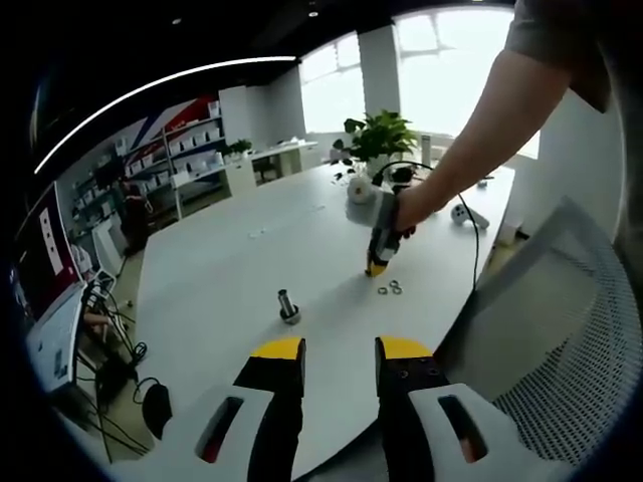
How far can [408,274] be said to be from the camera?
0.432 m

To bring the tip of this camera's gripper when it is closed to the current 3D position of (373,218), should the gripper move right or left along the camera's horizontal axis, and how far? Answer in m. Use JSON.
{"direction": "right", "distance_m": 0.058}

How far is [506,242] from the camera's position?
1.707 meters

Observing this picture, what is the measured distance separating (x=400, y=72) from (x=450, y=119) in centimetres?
94.2

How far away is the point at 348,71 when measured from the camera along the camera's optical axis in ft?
9.295

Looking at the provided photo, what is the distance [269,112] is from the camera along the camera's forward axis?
16.730ft

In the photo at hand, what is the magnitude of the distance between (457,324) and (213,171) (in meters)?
3.282

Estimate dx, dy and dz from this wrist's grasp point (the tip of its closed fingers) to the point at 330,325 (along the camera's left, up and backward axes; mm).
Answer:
(10, -88, -222)

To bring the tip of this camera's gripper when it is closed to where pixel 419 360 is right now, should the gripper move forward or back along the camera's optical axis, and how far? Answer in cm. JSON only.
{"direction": "back", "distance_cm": 4.5}

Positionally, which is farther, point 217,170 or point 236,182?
point 236,182

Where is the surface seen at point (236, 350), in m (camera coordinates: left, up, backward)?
(0.174, -0.183, -0.307)

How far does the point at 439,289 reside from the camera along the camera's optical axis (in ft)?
1.258

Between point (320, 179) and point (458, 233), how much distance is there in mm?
793

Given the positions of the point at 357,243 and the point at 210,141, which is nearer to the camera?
the point at 357,243

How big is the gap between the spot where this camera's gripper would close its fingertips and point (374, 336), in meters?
0.225

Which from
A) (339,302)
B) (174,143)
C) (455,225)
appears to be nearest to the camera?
(339,302)

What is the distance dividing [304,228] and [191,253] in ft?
1.342

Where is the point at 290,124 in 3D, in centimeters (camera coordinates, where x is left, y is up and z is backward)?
(115.6, 301.1, -461.2)

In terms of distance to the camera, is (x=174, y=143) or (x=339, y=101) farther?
(x=174, y=143)

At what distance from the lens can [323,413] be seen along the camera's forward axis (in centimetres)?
21.8

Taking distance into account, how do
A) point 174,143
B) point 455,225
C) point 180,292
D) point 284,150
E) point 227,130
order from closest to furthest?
point 180,292 < point 455,225 < point 284,150 < point 174,143 < point 227,130

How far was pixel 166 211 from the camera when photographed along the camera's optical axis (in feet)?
13.089

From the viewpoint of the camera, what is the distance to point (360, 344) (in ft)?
1.012

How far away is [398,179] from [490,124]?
848 mm

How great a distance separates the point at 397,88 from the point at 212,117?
460.1 centimetres

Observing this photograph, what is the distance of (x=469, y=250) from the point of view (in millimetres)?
475

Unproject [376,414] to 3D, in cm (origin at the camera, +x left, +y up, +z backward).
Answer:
(-5.1, -22.0, -20.9)
